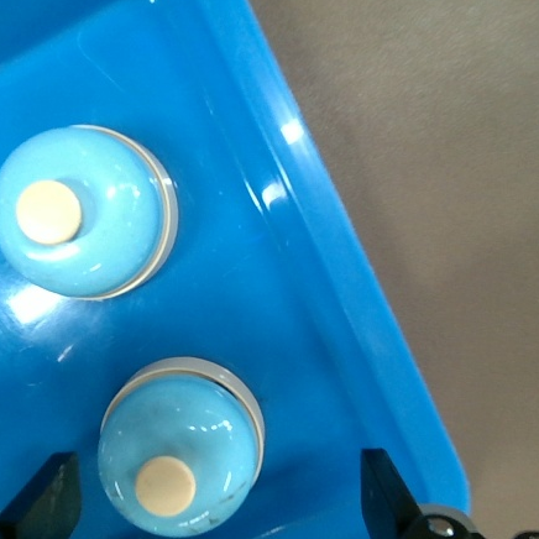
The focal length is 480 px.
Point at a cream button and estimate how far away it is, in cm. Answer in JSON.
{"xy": [48, 215], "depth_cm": 14.3}
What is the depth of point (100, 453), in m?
0.164
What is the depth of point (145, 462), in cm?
15.2
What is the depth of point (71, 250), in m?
0.149
